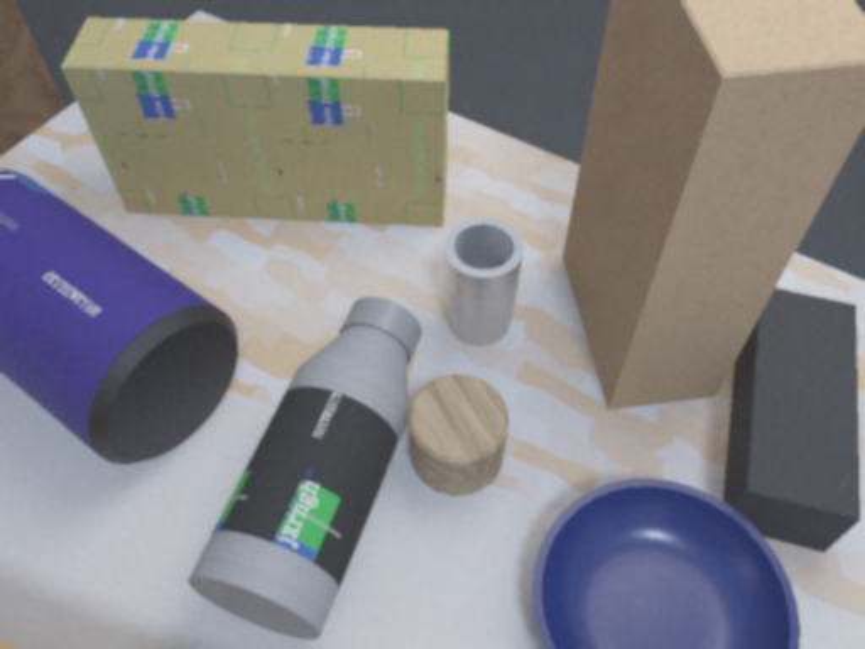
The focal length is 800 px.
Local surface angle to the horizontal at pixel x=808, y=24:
0°
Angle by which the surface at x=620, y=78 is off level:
90°
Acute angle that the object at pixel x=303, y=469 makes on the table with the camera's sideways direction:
71°
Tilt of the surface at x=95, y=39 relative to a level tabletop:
0°
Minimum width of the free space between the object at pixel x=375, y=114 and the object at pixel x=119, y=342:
28 millimeters
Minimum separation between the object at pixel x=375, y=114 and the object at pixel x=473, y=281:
40 millimeters
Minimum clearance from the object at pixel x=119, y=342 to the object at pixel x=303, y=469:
25 millimeters
